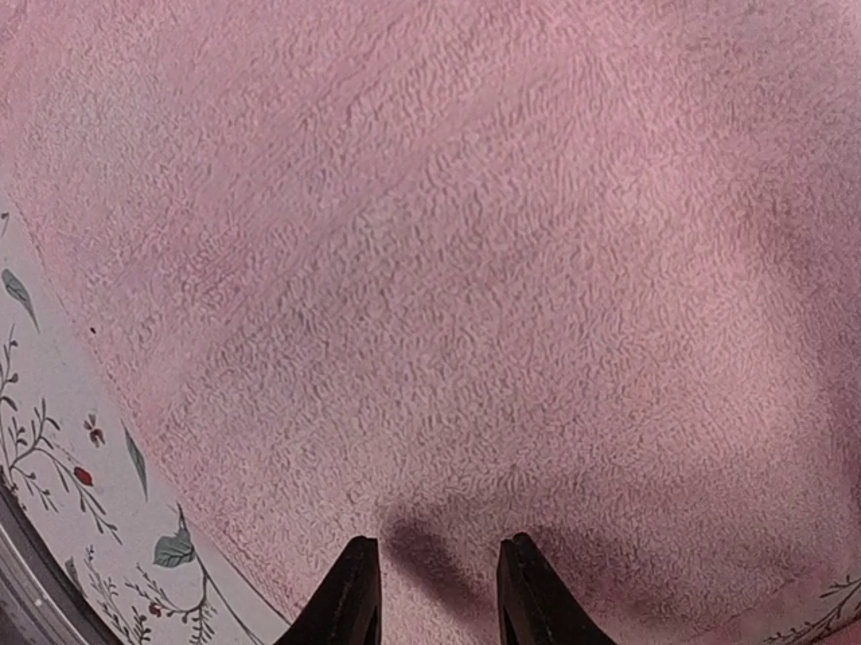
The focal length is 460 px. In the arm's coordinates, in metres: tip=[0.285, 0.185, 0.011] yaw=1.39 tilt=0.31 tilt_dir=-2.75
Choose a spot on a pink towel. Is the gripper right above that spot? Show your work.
Pink towel: at (444, 276)
Going straight down, the gripper lands at: (443, 537)
Offset right in the image ≈ 0.001 m
Offset up in the image ≈ 0.061 m
Image right, in the arm's axes = (cos(yaw), sin(yaw)) = (cos(1.39), sin(1.39)) = (0.180, 0.984)
Image up, in the arm's axes = (-sin(yaw), cos(yaw)) = (-0.984, 0.180)
Move = offset right × image right + offset up × image up = 0.001 × (0.180, 0.984) + 0.061 × (-0.984, 0.180) = (-0.060, 0.012) m
Goal = tip + move = (0.285, 0.185) + (-0.060, 0.012) = (0.225, 0.197) m
Distance to move = √((-0.060)² + 0.012²) = 0.061 m
Lined up (within 0.02 m)? 0.061 ≥ 0.02, so no
